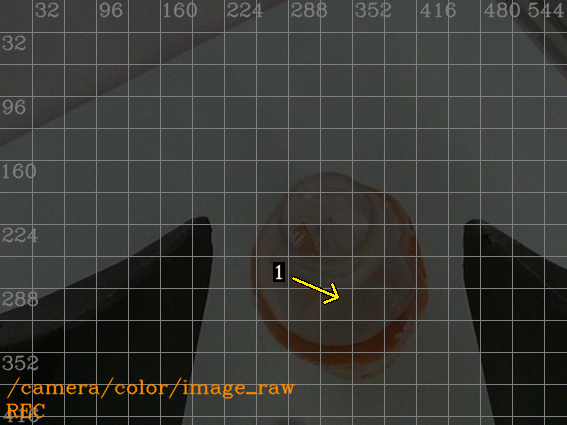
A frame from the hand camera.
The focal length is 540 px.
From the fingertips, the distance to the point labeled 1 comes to 2.6cm.
